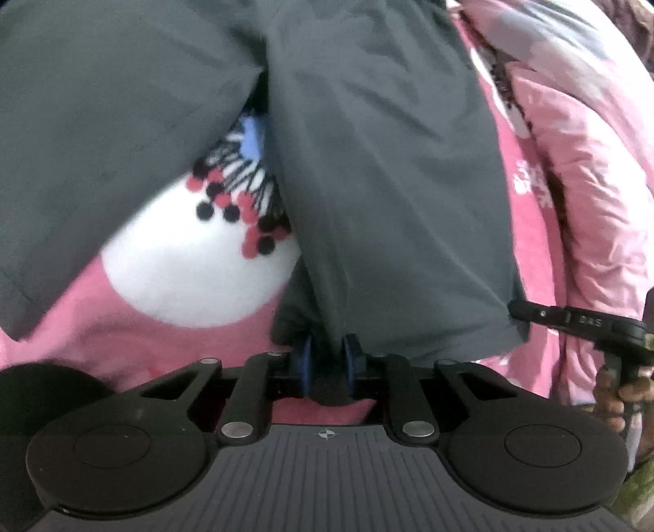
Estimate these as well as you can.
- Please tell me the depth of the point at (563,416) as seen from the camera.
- 2.1 inches
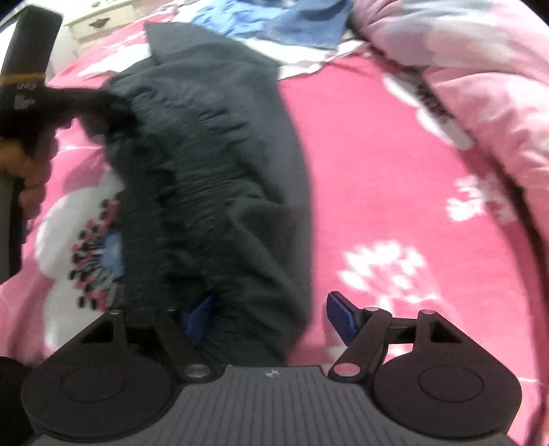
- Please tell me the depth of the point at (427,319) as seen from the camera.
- 3.1 inches
